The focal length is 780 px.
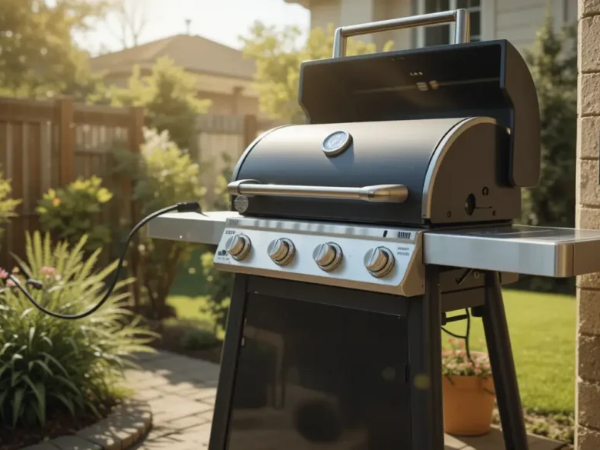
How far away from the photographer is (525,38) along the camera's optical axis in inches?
341

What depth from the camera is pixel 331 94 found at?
2646mm

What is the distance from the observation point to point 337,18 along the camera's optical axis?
970 cm

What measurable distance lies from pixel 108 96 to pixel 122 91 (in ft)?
3.75

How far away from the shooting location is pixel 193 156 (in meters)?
10.2

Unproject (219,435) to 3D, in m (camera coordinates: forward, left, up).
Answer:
(2.44, 0.25, -0.66)

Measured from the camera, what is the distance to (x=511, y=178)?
2.16 m

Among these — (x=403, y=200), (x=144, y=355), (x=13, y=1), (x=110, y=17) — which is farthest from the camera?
(x=110, y=17)

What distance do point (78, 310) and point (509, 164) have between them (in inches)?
90.3

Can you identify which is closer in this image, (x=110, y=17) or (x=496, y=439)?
(x=496, y=439)

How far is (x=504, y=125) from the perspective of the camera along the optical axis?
226cm

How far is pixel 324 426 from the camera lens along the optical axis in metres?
2.20

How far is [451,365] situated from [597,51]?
1.54 m

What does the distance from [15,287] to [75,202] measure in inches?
65.0

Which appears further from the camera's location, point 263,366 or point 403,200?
point 263,366

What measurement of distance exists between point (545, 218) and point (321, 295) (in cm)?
640

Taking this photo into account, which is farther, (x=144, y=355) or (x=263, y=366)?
(x=144, y=355)

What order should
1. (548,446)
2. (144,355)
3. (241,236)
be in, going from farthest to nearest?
(144,355) → (548,446) → (241,236)

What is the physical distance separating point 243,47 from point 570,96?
447 cm

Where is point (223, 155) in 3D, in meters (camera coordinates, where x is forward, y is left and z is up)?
(5.94, 0.58, 0.53)

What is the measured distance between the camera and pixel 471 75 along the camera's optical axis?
7.44ft

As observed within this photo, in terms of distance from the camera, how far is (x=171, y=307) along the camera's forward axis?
20.2 ft

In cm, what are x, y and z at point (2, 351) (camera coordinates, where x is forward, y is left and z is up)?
(330, 126, -54)
